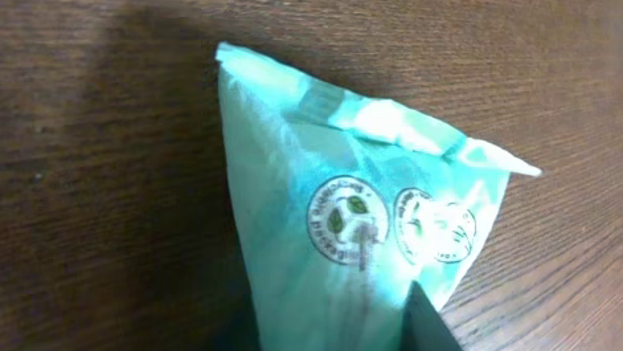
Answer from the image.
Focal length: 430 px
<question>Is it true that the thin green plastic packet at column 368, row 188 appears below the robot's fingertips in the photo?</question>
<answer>no</answer>
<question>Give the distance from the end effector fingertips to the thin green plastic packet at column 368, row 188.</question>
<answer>0.036 m</answer>
